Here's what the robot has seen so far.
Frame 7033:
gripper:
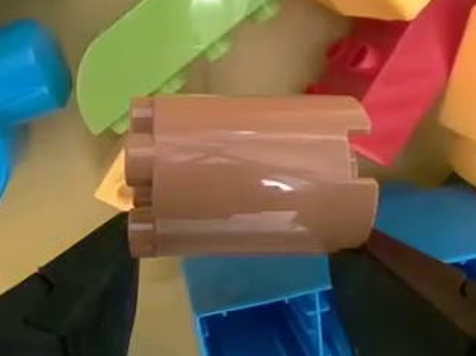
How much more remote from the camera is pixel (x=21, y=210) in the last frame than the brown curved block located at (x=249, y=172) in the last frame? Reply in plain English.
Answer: My estimate is 3.0 in.
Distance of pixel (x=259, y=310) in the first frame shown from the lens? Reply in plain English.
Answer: That's 6.1 in.
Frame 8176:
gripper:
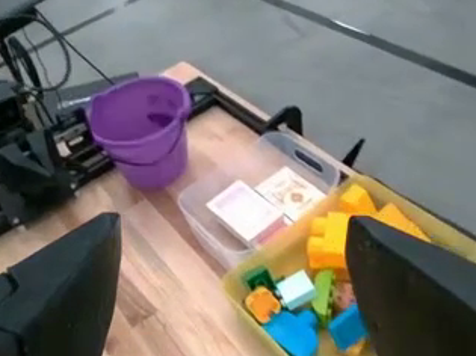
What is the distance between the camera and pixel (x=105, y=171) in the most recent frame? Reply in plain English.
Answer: Looks like 33.4 in.
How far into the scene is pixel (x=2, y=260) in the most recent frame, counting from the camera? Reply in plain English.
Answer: I'd estimate 29.1 in.
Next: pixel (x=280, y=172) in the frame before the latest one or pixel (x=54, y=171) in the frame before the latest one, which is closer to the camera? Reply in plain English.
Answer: Going with pixel (x=280, y=172) in the frame before the latest one.
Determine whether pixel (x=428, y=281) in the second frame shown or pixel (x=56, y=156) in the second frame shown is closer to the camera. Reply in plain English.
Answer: Pixel (x=428, y=281) in the second frame shown is in front.
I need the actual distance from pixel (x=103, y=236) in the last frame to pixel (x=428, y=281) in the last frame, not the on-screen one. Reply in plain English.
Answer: Roughly 2.2 in in a straight line.
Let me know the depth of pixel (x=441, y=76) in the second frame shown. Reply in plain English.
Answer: Roughly 92.0 in.
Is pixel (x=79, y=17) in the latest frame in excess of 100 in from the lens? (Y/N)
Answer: Y.
